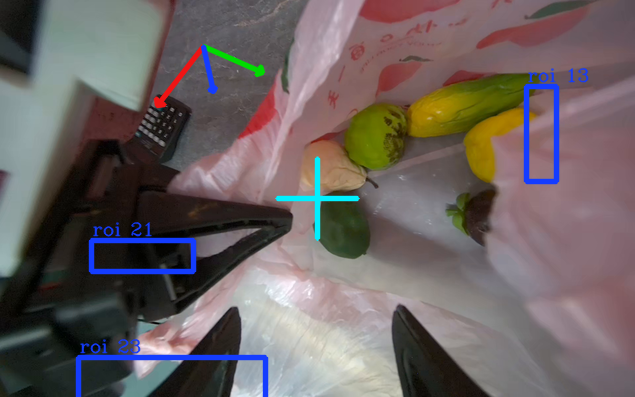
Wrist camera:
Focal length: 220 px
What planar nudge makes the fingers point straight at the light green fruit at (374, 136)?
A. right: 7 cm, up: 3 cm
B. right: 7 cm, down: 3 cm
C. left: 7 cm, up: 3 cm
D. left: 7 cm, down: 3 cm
A
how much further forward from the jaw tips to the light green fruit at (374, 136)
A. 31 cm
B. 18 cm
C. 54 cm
B
